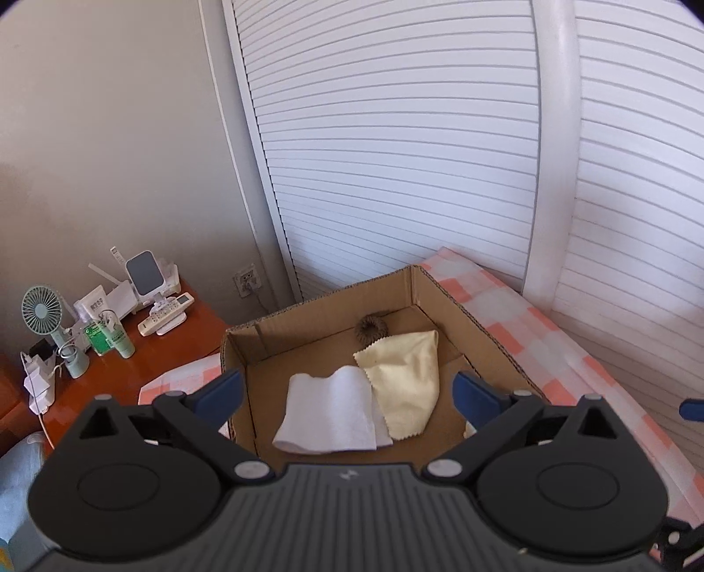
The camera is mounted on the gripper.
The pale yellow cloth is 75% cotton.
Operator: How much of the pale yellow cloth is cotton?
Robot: 75%
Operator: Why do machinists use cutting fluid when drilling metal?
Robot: It cools and lubricates the drill bit, which helps it cut cleanly and last longer.
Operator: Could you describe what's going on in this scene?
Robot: A black two-fingered gripper with blue pads is held open over a box containing a few pieces of fabric. The box rests on a surface with a checked covering, beside a wooden top cluttered with small gadgets. Behind it all are a plain wall and white slatted blinds.
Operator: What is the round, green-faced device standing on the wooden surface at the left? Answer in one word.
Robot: Fan
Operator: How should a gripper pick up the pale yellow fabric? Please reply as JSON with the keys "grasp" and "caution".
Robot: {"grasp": "pinch a raised fold from above and lift slowly", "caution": "avoid catching the white fabric beside it"}
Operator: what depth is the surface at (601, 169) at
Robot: 0.269 meters.
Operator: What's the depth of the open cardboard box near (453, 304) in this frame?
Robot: 0.338 meters.
